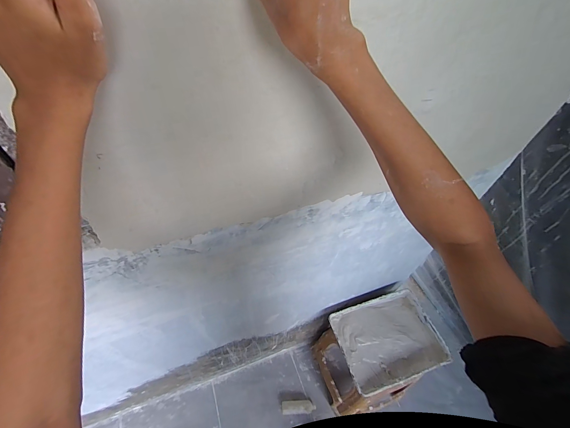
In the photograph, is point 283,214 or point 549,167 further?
point 549,167

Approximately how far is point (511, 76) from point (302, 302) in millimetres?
767

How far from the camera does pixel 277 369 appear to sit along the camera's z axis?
1307 millimetres

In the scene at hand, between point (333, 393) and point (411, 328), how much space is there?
0.467 m

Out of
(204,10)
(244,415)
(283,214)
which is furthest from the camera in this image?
(244,415)

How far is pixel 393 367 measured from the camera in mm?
931

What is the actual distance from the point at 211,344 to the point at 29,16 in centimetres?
93.6

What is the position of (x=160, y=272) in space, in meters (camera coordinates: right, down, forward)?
(-0.229, 0.107, 0.501)

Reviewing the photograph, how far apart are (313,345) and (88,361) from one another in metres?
0.974

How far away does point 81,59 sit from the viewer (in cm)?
19.2

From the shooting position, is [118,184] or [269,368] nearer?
[118,184]

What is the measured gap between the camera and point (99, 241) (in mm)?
396

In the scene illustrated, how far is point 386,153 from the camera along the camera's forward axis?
0.261 meters

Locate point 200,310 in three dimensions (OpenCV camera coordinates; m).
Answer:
(-0.210, 0.240, 0.677)

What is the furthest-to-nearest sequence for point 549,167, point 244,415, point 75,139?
point 244,415 → point 549,167 → point 75,139

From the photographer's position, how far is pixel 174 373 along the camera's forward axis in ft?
3.210

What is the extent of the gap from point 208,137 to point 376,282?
0.895m

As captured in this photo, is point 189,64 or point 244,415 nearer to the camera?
point 189,64

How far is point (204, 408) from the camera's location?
3.910 feet

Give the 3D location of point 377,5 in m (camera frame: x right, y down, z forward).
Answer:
(0.098, -0.223, 0.290)

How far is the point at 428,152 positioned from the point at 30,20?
12.07 inches

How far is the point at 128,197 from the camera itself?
0.357 metres

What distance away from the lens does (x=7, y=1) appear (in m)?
0.155
